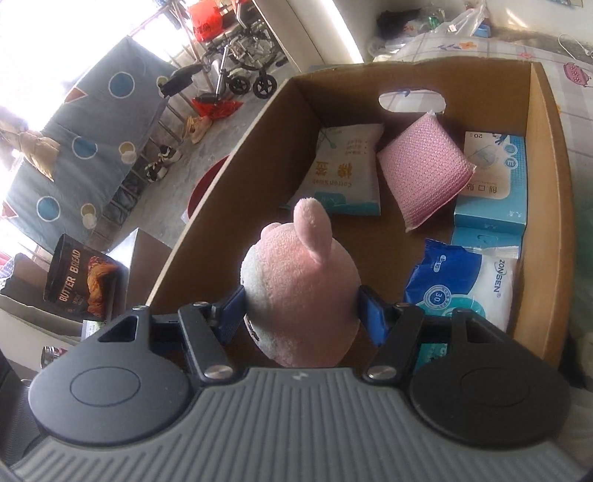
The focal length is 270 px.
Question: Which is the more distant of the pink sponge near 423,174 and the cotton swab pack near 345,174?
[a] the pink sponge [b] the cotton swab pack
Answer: b

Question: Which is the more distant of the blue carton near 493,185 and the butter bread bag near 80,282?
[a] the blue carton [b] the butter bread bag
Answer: b

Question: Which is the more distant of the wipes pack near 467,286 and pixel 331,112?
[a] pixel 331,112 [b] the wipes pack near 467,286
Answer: a

